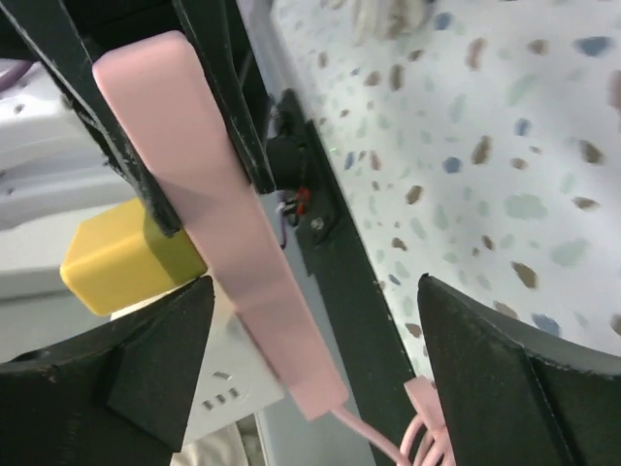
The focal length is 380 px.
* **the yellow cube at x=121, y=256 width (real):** 4.3 cm
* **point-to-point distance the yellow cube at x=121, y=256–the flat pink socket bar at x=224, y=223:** 3.6 cm
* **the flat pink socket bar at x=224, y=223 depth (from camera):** 13.0 cm
